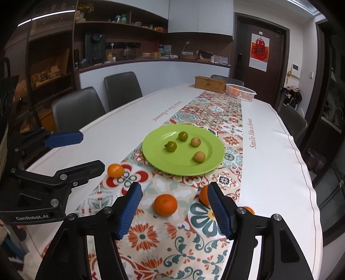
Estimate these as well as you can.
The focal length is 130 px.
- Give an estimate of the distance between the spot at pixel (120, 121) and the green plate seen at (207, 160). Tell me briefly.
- 37.7 centimetres
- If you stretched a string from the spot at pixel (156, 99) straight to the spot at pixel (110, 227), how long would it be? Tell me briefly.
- That's roughly 74.7 centimetres.
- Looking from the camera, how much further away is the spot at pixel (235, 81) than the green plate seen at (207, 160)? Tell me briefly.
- It's 80.7 centimetres deeper.
